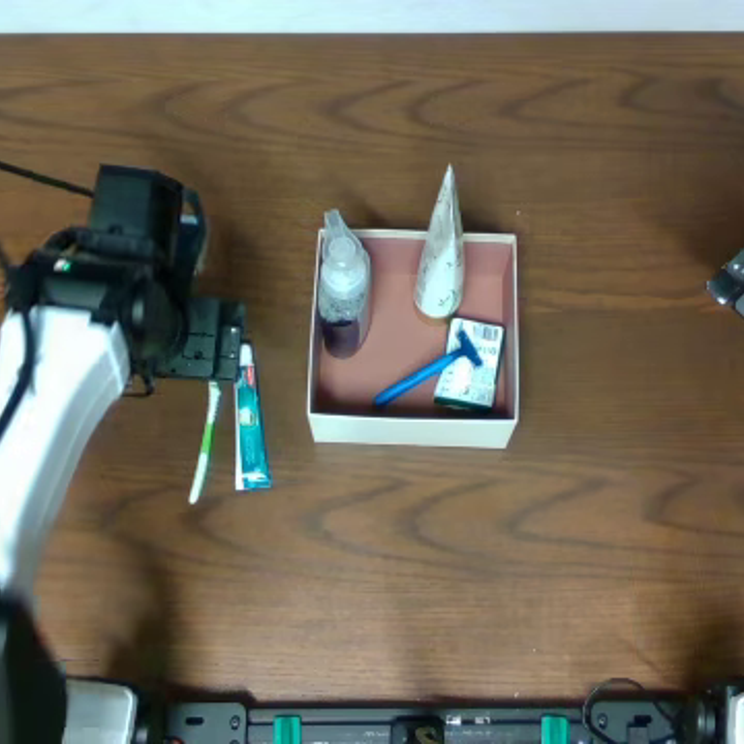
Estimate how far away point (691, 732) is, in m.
0.717
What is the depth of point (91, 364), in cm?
52.2
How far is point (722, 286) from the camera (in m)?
0.703
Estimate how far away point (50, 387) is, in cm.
50.4
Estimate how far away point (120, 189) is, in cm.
61.8
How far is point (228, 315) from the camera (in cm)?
76.2
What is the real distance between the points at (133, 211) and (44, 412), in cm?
17.7
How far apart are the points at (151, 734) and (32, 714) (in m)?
0.294
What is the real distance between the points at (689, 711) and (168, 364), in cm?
48.3
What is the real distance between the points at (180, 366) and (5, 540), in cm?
30.3
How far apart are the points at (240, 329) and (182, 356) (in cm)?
5.2
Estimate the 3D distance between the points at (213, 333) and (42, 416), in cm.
25.4
